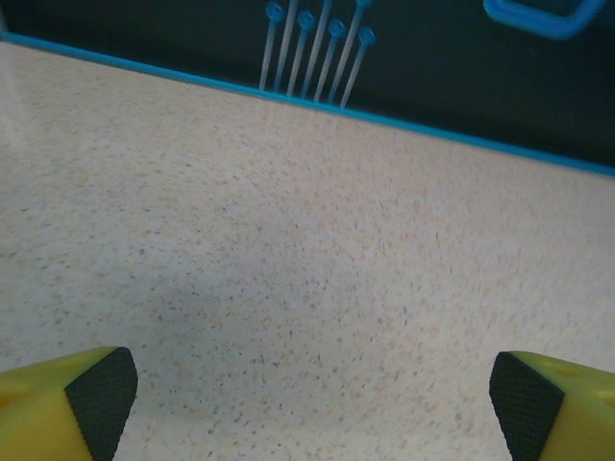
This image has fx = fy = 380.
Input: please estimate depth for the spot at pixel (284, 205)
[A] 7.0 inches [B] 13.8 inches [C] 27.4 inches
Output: [B] 13.8 inches
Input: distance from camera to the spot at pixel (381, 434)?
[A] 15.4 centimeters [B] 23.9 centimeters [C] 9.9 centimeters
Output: [B] 23.9 centimeters
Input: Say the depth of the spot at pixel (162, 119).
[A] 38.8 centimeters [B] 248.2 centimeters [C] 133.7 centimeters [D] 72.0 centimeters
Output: [A] 38.8 centimeters
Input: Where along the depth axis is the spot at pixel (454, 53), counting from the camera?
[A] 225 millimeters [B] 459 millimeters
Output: [B] 459 millimeters
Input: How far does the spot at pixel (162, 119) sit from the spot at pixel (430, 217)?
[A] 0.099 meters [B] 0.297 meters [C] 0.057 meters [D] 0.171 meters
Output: [B] 0.297 meters
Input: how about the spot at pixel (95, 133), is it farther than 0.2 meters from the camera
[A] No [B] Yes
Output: [B] Yes
